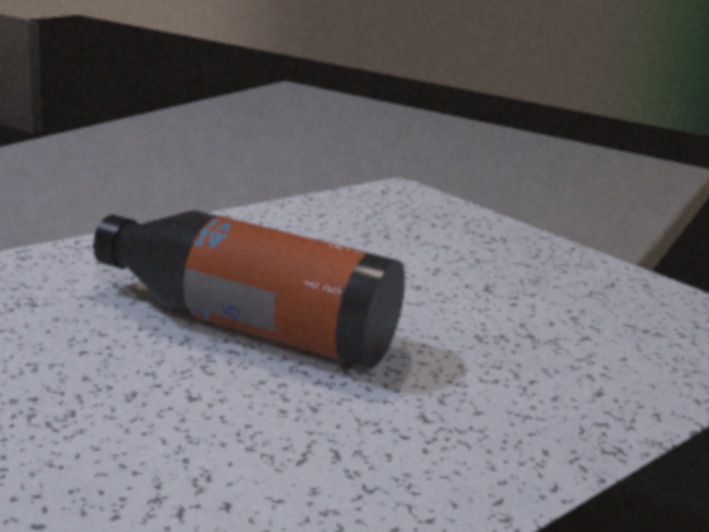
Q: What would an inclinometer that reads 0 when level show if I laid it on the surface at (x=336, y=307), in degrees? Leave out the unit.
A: 70
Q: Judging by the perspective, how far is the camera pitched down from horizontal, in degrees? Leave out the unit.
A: 22
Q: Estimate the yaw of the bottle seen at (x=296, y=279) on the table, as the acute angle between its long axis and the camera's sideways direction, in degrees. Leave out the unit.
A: 23
